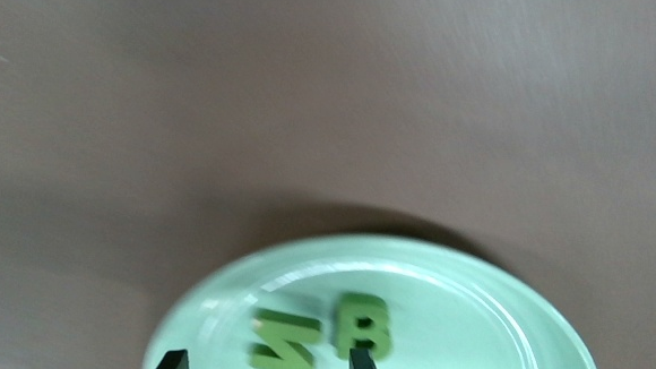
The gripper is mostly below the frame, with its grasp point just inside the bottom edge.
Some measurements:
Ignoring sideways offset, the mint green plate @ (481, 343) is ahead of the fingertips along the gripper's pointing direction by 0.021m.
The left/right gap between the gripper fingers and the mint green plate @ (481, 343) measures 0.090m to the right.
